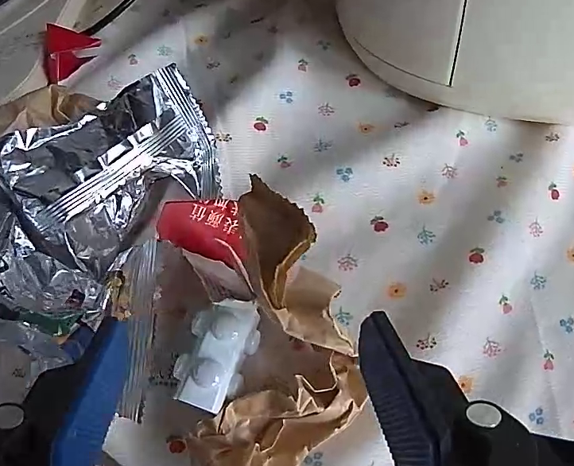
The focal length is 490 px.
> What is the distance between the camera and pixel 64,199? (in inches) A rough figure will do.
7 in
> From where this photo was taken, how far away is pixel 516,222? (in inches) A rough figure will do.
8 in
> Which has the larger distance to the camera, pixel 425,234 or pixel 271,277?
pixel 425,234
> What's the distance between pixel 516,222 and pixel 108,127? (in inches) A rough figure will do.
7 in
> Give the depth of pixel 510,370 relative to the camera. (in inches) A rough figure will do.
7 in
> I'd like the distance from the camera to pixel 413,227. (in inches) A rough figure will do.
8 in
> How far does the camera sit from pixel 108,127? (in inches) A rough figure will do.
8 in
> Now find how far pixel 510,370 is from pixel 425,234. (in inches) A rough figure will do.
3 in
